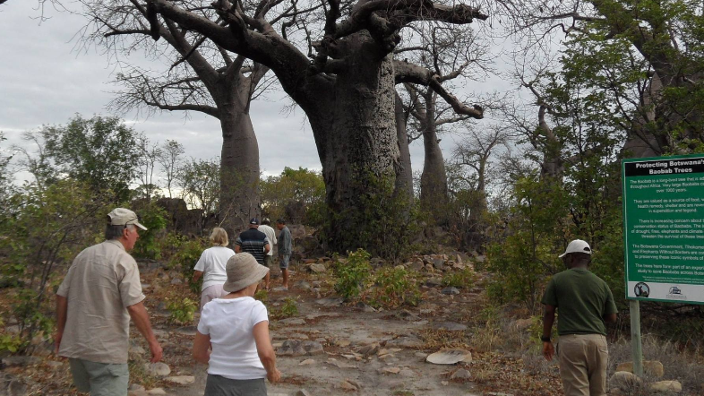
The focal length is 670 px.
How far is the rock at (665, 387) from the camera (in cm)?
495.7
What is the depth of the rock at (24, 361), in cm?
498.8
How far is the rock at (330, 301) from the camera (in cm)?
915.6
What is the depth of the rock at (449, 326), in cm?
734.4
